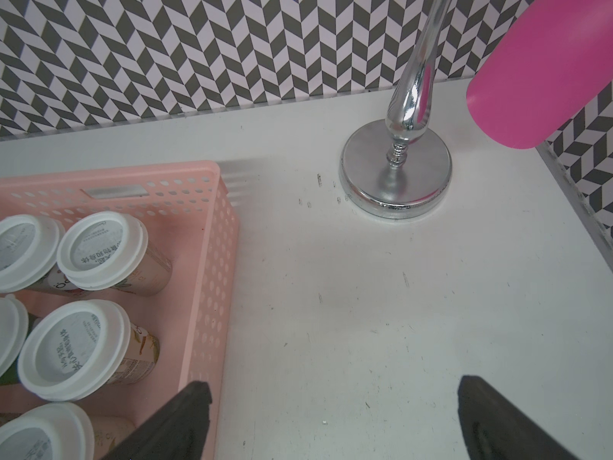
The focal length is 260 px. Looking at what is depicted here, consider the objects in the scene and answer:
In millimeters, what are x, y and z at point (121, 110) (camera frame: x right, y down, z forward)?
(-309, -185, 451)

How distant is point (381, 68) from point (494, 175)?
0.234 meters

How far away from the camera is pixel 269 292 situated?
0.948ft

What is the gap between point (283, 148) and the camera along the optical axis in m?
0.392

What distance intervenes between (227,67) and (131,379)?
1.312 ft

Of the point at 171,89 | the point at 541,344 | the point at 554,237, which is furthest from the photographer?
the point at 171,89

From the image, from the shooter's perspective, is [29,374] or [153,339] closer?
[29,374]

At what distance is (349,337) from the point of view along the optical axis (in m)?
0.262

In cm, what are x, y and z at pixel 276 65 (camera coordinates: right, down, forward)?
(-4.5, -23.6, 40.8)

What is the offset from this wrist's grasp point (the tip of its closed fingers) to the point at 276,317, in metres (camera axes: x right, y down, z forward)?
(-0.036, 0.035, 0.183)

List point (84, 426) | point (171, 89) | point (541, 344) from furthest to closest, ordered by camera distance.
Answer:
point (171, 89), point (541, 344), point (84, 426)

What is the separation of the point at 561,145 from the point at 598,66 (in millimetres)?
318

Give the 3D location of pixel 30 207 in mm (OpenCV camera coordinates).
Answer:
(-304, -23, 297)

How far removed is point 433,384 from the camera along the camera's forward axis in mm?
237

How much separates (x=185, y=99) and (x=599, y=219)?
650 mm

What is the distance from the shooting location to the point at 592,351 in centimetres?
23.9

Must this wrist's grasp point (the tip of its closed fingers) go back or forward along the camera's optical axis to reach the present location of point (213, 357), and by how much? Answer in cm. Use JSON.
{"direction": "forward", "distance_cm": 13.8}

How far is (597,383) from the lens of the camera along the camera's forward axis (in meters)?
0.226

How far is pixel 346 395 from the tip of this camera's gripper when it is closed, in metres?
0.176

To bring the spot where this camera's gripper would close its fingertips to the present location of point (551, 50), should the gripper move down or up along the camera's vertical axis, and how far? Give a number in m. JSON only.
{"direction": "up", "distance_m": 0.168}

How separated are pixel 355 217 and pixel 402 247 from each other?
2.61 inches

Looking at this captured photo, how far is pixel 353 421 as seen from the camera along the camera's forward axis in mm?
228

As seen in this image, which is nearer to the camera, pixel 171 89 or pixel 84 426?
pixel 84 426

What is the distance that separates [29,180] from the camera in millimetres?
278

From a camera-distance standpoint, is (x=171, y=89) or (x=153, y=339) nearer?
(x=153, y=339)

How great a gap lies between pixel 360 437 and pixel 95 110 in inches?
22.81

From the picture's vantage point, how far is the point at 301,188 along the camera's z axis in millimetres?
358
